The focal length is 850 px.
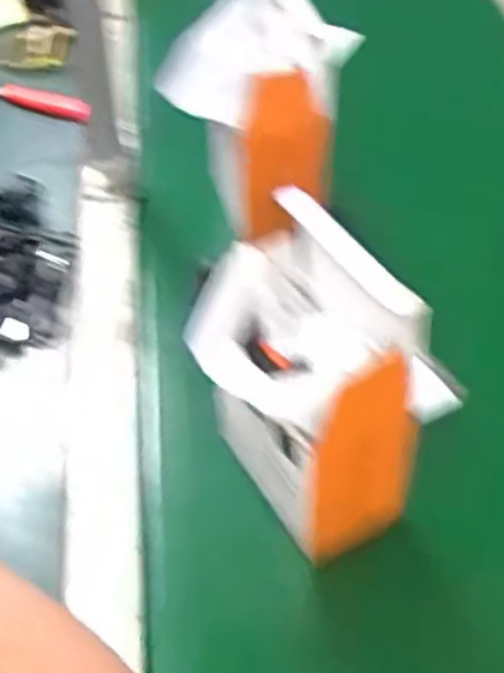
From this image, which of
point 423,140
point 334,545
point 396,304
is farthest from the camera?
point 423,140

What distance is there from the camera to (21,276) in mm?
606

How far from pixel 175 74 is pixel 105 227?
14.0 centimetres

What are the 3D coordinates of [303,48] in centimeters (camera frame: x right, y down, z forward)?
(3.6, -20.2, 58.2)

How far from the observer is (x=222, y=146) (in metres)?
0.626

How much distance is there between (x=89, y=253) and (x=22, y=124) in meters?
0.203

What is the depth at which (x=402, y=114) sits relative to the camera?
87.6cm

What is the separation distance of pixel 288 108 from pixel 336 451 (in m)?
0.253

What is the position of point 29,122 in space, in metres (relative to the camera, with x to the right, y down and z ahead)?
(-0.205, -0.196, 0.759)

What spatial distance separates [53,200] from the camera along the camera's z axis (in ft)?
2.223

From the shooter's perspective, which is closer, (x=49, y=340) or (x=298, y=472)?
(x=298, y=472)

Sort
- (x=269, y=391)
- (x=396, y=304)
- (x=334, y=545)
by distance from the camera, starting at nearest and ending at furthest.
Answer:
1. (x=396, y=304)
2. (x=269, y=391)
3. (x=334, y=545)

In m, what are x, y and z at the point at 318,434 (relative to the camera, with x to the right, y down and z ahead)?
(0.031, 0.045, 0.408)

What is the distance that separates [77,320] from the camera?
1.942ft

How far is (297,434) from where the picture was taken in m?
0.411

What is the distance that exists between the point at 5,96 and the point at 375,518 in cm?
54.8

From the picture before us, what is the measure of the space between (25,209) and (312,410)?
14.19 inches

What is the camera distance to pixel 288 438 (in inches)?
16.82

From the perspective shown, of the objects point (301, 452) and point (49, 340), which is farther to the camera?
point (49, 340)

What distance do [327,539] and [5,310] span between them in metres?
0.270

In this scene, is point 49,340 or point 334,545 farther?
point 49,340

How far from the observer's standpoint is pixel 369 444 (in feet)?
1.360

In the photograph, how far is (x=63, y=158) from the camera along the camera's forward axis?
70.5cm
